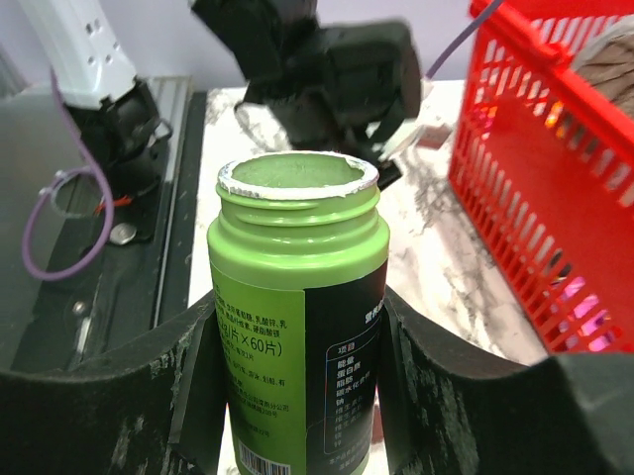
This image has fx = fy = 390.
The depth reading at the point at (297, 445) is 10.7 centimeters.
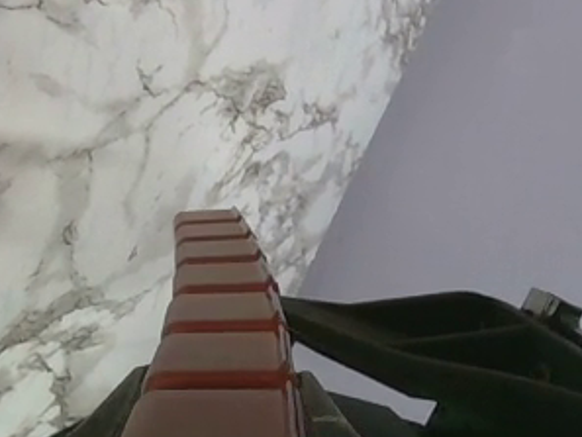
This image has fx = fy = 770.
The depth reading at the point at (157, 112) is 33.8 centimeters.
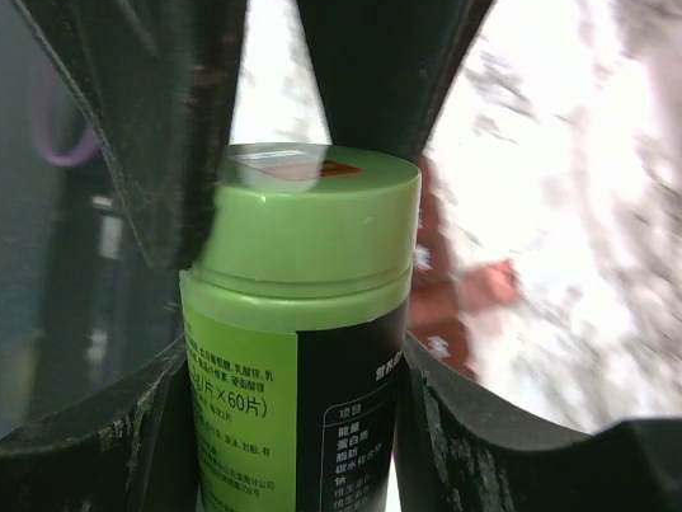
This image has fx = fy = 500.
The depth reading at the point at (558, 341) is 31.2 centimeters.
